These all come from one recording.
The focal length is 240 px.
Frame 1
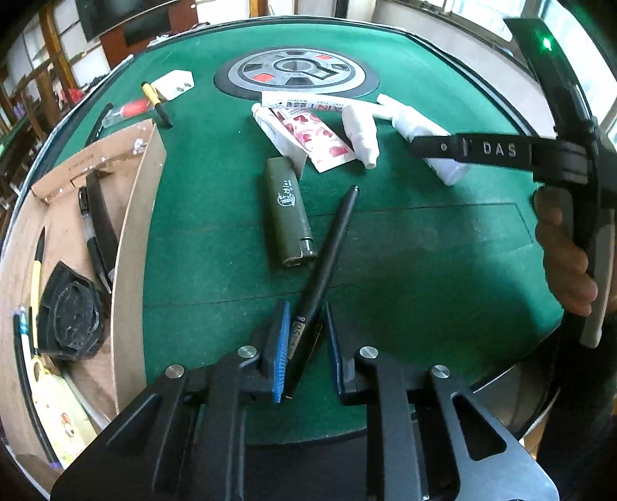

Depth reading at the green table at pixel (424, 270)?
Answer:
13.9 cm
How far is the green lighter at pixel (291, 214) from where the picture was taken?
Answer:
13.8 cm
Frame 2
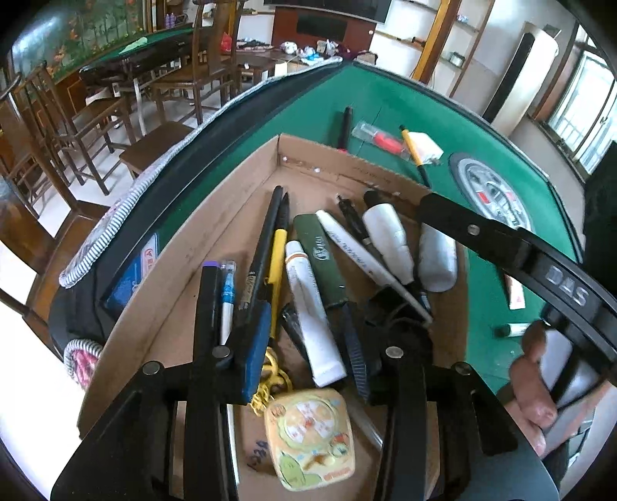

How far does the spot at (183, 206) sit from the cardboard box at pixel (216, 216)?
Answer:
5.5 cm
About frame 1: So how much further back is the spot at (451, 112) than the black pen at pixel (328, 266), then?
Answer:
9.7 cm
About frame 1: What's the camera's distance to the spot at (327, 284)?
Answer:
13.2 cm
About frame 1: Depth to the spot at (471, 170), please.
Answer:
18.4 cm
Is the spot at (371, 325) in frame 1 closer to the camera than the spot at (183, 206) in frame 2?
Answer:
yes
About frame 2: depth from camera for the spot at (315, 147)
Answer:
21.3 cm
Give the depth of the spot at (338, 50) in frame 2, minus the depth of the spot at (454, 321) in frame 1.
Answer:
150.6 cm
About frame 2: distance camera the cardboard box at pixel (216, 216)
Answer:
17.1 cm
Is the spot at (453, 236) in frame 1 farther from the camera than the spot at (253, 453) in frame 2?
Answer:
yes
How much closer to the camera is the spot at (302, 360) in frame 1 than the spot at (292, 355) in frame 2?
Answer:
2.5 cm
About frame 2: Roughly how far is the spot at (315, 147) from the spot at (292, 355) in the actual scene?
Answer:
18.2 cm
